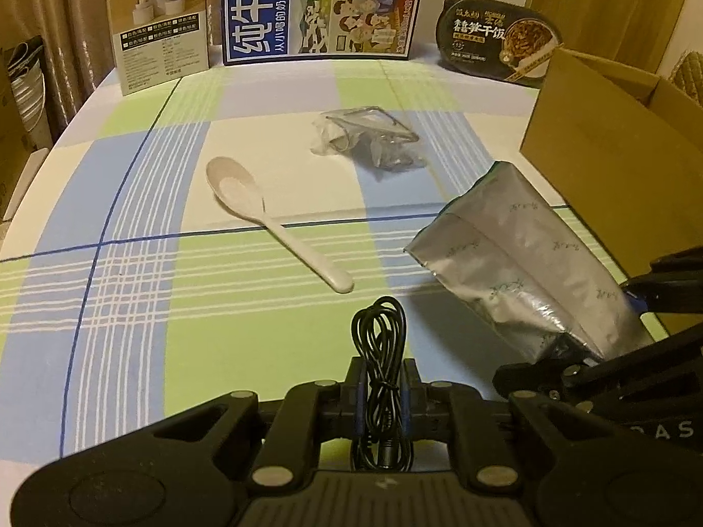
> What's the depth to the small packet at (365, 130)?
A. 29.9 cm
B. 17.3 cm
A
